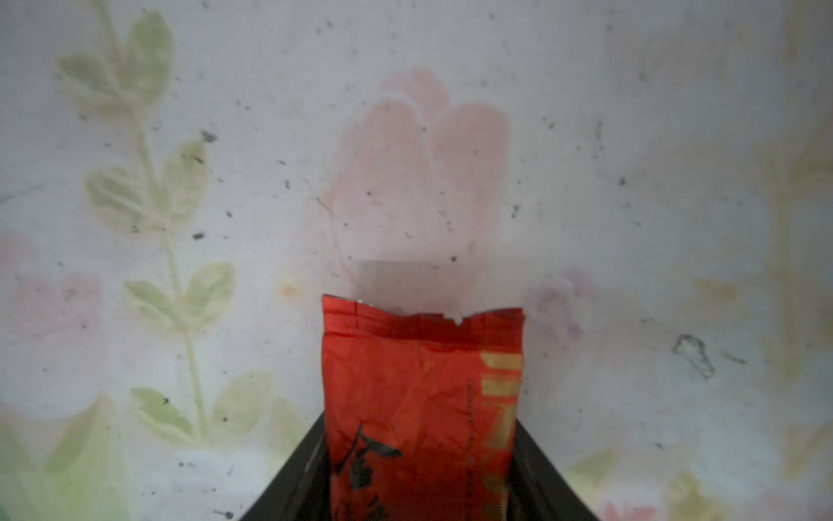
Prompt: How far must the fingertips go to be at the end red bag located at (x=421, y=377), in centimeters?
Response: 3.3 centimeters

